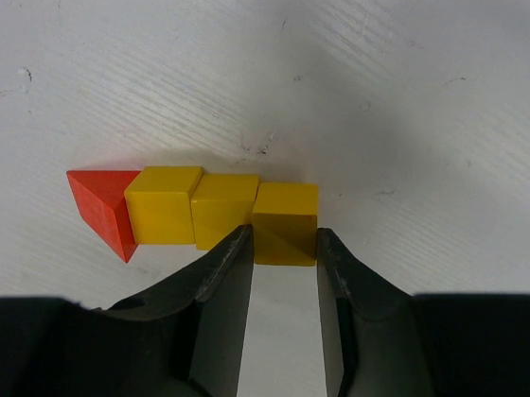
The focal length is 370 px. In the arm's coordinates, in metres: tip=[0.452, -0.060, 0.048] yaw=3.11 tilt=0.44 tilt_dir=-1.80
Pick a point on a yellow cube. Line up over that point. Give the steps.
Yellow cube: at (285, 212)
Spot straight below the gripper: (285, 234)
Gap right in the image ≈ 0.000 m
Gap up in the image ≈ 0.013 m
Image right, in the arm's axes = (cos(yaw), sin(yaw)) = (cos(3.11), sin(3.11)) = (-1.000, 0.032)
Image up, in the arm's axes = (-sin(yaw), cos(yaw)) = (-0.032, -1.000)
Move = gap right × image right + gap up × image up = 0.000 × (-1.000, 0.032) + 0.013 × (-0.032, -1.000) = (0.000, -0.013) m
New position = tip + move = (0.452, -0.060) + (0.000, -0.013) = (0.452, -0.073) m
Distance to move = √(0.000² + (-0.013)²) = 0.013 m
Lined up already (within 0.02 m)? 0.013 < 0.02, so yes
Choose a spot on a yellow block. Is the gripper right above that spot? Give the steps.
Yellow block: at (158, 196)
Spot straight below the gripper: (285, 234)
Gap right in the image ≈ -0.048 m
Gap up in the image ≈ 0.018 m
Image right, in the arm's axes = (cos(yaw), sin(yaw)) = (cos(3.11), sin(3.11)) = (-1.000, 0.032)
Image up, in the arm's axes = (-sin(yaw), cos(yaw)) = (-0.032, -1.000)
Move = gap right × image right + gap up × image up = -0.048 × (-1.000, 0.032) + 0.018 × (-0.032, -1.000) = (0.047, -0.020) m
New position = tip + move = (0.452, -0.060) + (0.047, -0.020) = (0.499, -0.080) m
Distance to move = √(0.047² + (-0.020)²) = 0.051 m
Lined up (within 0.02 m)? 0.051 ≥ 0.02, so no
